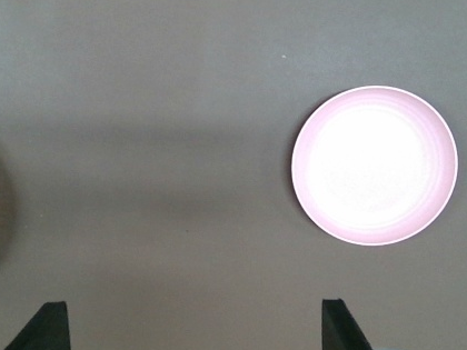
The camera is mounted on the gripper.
the depth at the pink plate at column 375, row 158? Report lengths in metres.

Around 0.539 metres.

how wide the pink plate at column 375, row 158 is? Report lengths in metres.

I'd estimate 0.199 metres.

